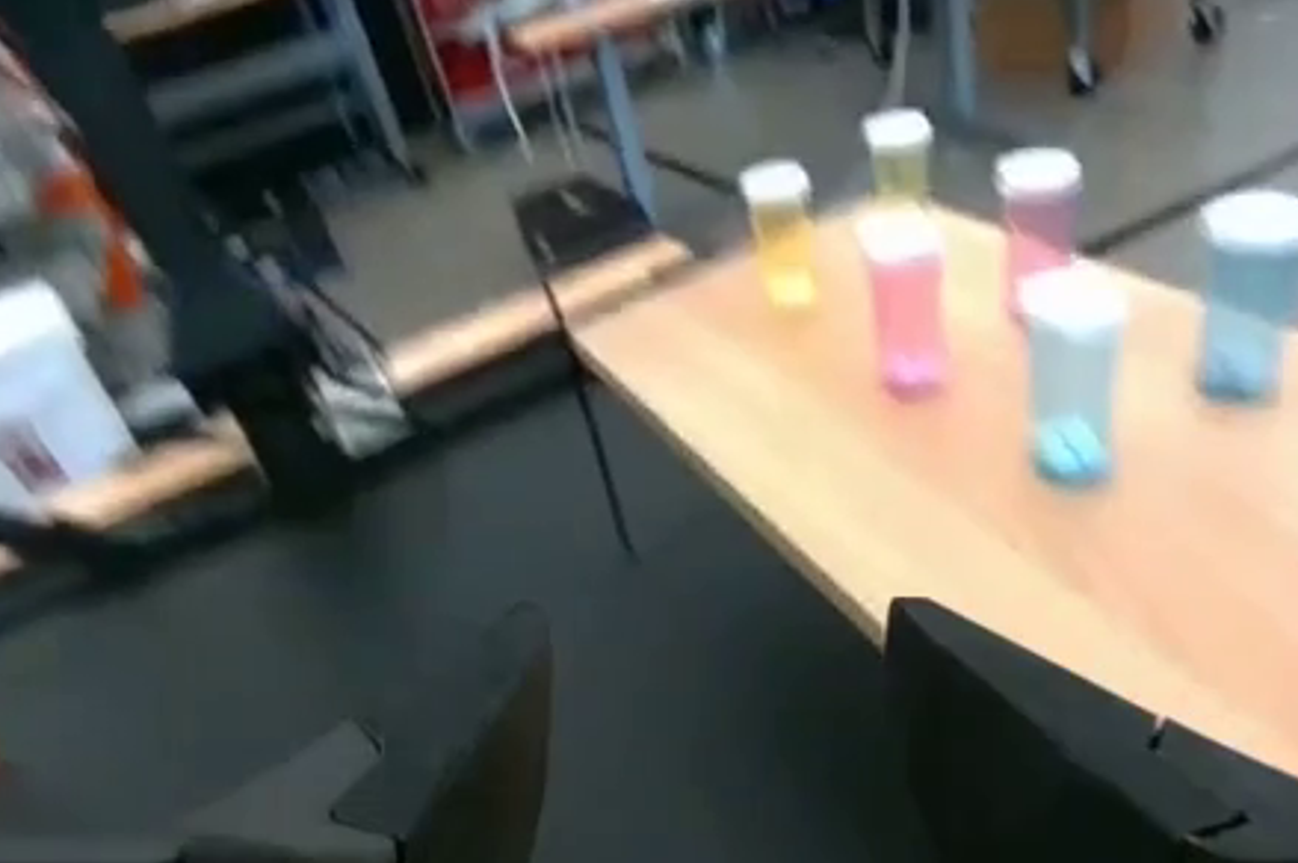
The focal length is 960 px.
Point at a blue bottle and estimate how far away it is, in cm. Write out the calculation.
Pixel: (1261, 226)
Edge pixels: (1254, 401), (1258, 191)
Span in pixels = sqrt((1258 - 1254)^2 + (401 - 191)^2) = 210 px
Real span: about 6.7 cm
Depth = focal length * real span / span in pixels = 960 * 6.7 / 210 = 30.6 cm
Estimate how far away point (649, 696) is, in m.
0.465
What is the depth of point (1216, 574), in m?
0.254
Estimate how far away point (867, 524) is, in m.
0.305
